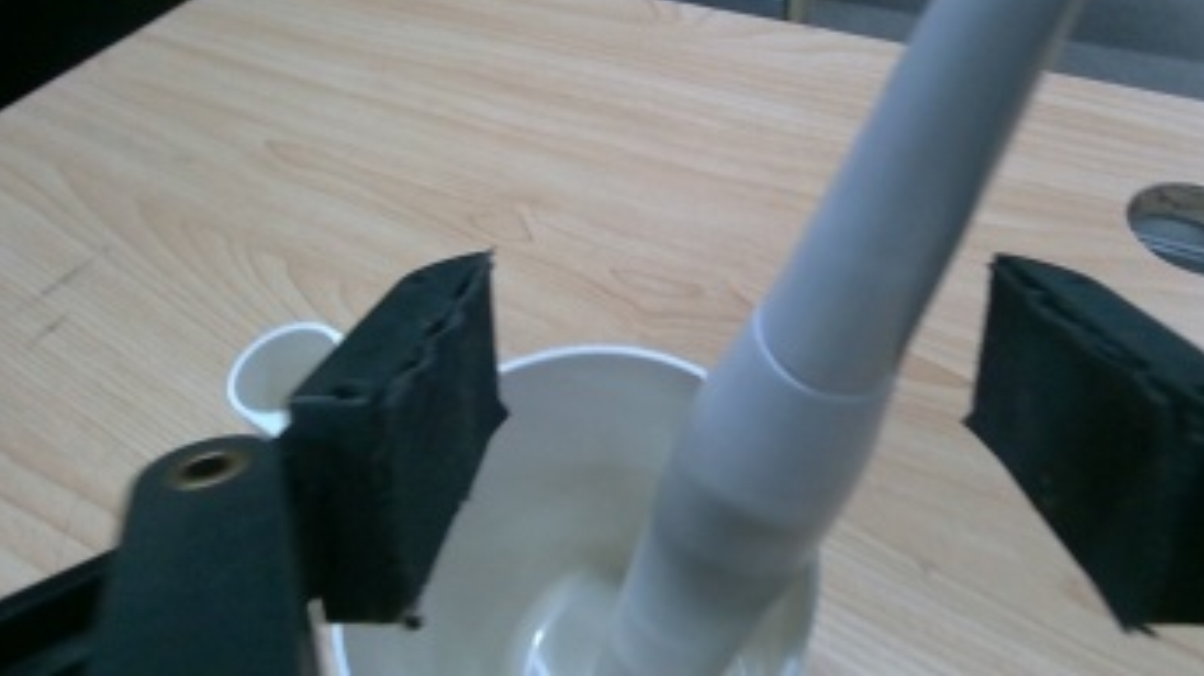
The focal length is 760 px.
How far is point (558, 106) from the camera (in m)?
0.362
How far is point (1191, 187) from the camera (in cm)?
29.6
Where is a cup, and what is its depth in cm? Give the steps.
Location: (285, 352)
Edges: (246, 415), (304, 323)
Size in the image = sqrt((304 - 246)^2 + (415 - 323)^2) = 109 px
Actual size: about 2.1 cm
Depth = focal length * actual size / size in the image = 760 * 2.1 / 109 = 14.6 cm
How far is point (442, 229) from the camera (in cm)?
31.0
